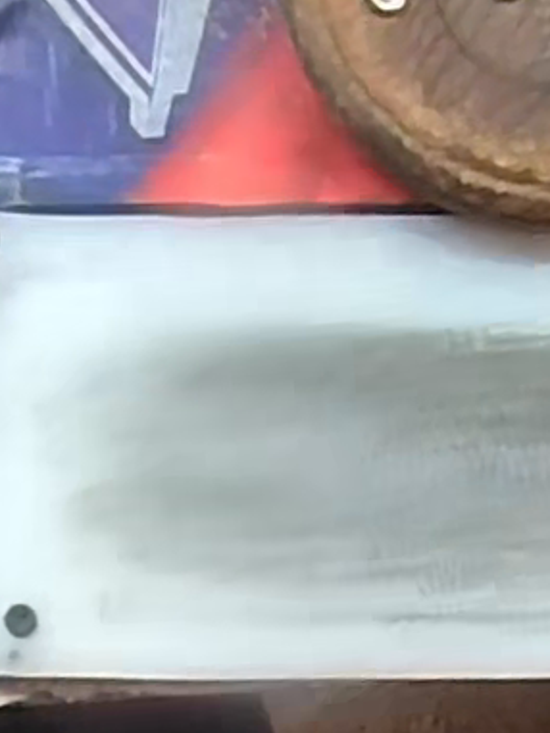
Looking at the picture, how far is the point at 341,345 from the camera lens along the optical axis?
0.24 metres

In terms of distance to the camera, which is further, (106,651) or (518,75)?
(518,75)

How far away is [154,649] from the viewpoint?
0.23 metres

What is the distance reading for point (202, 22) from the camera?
0.878ft

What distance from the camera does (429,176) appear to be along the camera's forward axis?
9.52 inches

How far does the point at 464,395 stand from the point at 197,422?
0.05m

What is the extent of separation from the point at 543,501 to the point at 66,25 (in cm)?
14.0

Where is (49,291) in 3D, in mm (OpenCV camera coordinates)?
(-45, -14, 247)

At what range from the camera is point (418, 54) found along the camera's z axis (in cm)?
25.8

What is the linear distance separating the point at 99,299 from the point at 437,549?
84 mm

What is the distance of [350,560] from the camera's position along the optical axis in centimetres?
23.3

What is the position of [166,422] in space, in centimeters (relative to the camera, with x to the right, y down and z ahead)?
(-2.1, 1.1, 24.0)

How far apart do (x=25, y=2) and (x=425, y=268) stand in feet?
0.33

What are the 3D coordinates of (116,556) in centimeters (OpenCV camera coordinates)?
(-3.1, 3.7, 23.2)

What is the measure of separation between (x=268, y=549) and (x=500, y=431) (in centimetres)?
5.2

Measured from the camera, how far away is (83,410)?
0.24m

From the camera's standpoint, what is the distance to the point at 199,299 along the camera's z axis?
247 millimetres

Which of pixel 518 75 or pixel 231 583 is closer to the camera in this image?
pixel 231 583

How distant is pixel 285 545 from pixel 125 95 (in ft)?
0.33

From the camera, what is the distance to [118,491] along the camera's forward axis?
236 mm
